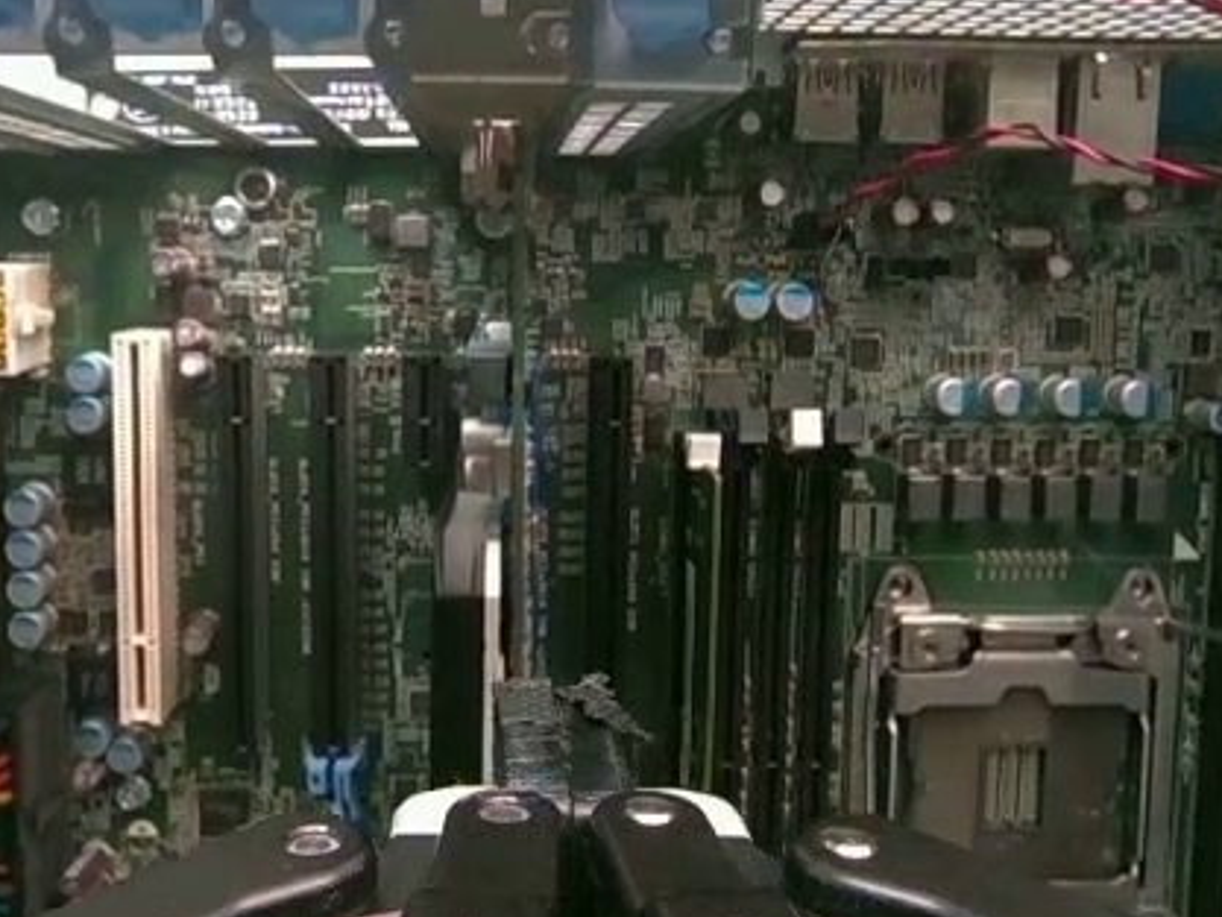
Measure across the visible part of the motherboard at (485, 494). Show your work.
Physical size ≈ 27.4 cm
Edges: (11, 483), (1215, 512)
Apparent size = √((1215 - 11)² + (512 - 483)²) = 1204 px
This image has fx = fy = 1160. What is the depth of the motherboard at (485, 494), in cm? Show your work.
Depth = focal length × physical size / apparent size = 1160 × 27.4 / 1204 = 26.4 cm
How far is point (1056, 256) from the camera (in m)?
0.245
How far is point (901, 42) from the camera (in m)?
0.221
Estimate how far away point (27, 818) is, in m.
0.243
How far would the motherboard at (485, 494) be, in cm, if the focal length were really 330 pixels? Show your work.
Depth = focal length × physical size / apparent size = 330 × 27.4 / 1204 = 7.5 cm
